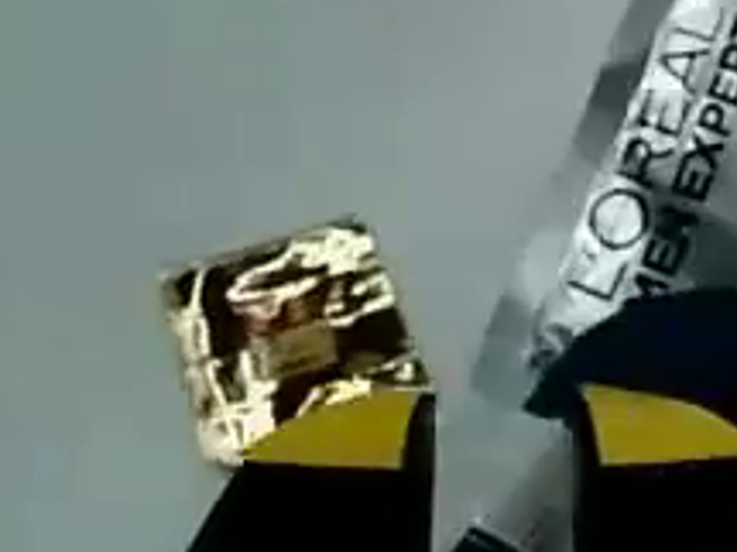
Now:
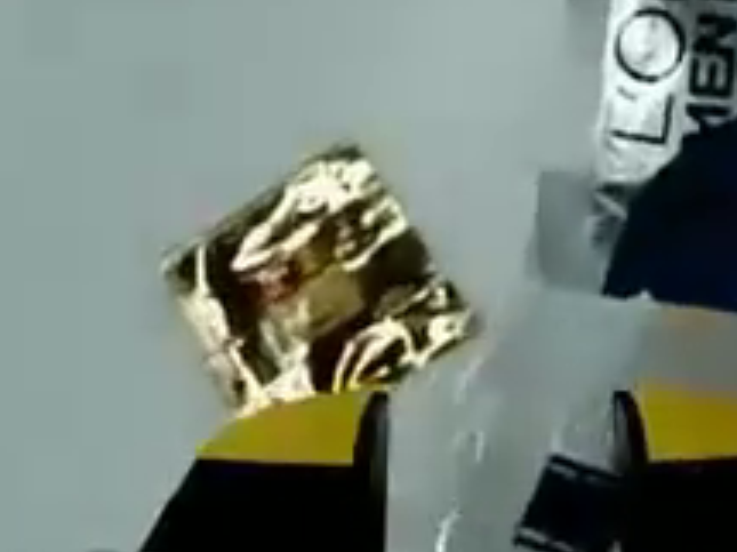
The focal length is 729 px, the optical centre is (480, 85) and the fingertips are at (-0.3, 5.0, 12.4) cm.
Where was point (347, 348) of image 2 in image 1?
[313, 392]
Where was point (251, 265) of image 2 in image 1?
[245, 300]
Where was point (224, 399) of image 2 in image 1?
[193, 409]
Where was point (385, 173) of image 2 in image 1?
[380, 254]
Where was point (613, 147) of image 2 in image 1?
[566, 294]
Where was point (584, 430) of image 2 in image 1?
[501, 516]
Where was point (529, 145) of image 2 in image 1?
[500, 269]
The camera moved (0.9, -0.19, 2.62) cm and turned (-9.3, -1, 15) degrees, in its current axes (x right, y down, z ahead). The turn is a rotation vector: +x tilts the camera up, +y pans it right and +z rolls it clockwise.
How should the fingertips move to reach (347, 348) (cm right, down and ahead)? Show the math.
Match in image 1: (313, 392)
Lens distortion: too large to triangulate
Depth ~ 16.3 cm
Right of the camera ~ -3.1 cm
Down from the camera ~ 6.2 cm
Offset = (right, down, depth) - fingertips = (-3.1, 6.2, 16.3) - (-0.3, 5.0, 12.4) = (-2.8, 1.2, 3.9) cm
Would closing now pinch that exact spot? no
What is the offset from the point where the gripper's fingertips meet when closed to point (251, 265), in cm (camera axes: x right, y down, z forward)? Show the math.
Match in image 1: (245, 300)
Lens distortion: large, but it mostly cancels out here
Corrected for the turn = (245, 300) rotated by (9.3, 1, -15) degrees = (313, 226)
Disparity in x = 313 - 251 = 62 px
Pixels from centre = 313 - 480 = -167 px
Depth = (focal length * move right - pixels from centre * move ahead) / disparity = (729 * 0.9 - (-167) * 2.62) / 62 = (656.1 - (-437.54)) / 62 = 1093.64 / 62 = 17.6 cm
Right of the camera ~ -5.9 cm
Down from the camera ~ 4.6 cm
Offset = (right, down, depth) - fingertips = (-5.9, 4.6, 17.6) - (-0.3, 5.0, 12.4) = (-5.6, -0.4, 5.2) cm
Would closing now pinch that exact spot? no
